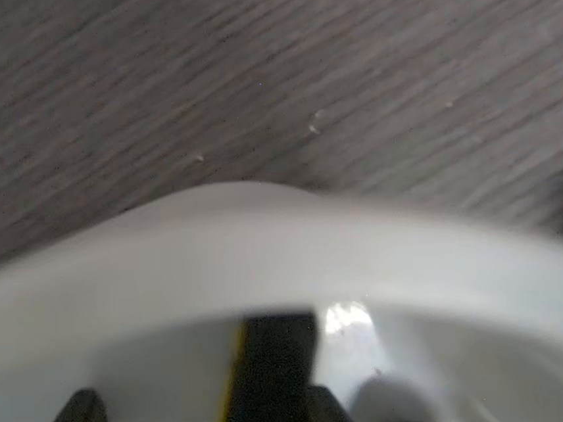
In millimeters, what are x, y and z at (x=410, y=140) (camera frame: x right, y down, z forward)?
(24, -14, 93)

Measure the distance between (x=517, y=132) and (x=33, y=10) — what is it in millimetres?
96

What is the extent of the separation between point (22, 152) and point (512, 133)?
0.096 meters

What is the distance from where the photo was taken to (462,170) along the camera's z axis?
0.317ft

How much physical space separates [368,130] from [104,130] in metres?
0.052

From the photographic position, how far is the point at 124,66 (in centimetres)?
7.7

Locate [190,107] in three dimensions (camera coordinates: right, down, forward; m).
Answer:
(-0.018, -0.019, 0.082)

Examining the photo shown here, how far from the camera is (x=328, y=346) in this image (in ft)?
0.304

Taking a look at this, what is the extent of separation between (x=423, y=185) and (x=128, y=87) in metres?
0.061

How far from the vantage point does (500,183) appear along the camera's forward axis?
9.9cm

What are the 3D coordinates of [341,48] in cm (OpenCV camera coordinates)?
(1.1, -2.9, 8.5)

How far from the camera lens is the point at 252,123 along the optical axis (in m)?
0.085

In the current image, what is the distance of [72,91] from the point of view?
0.076 meters

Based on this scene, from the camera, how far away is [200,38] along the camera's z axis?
0.079 meters

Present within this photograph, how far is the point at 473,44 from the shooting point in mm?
90

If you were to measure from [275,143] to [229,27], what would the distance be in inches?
0.89

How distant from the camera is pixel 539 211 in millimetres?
102
